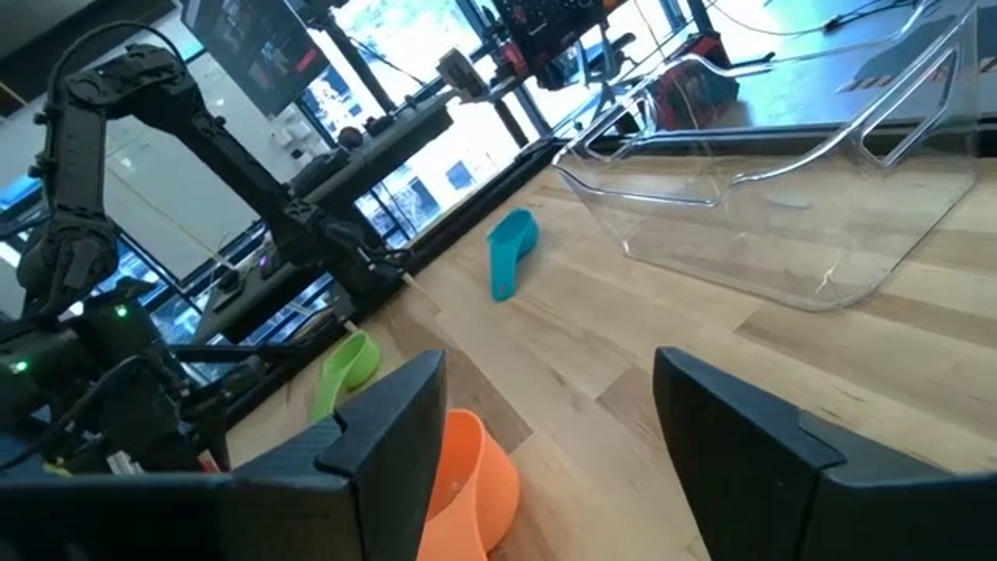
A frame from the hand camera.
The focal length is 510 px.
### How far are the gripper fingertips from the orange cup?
188 mm

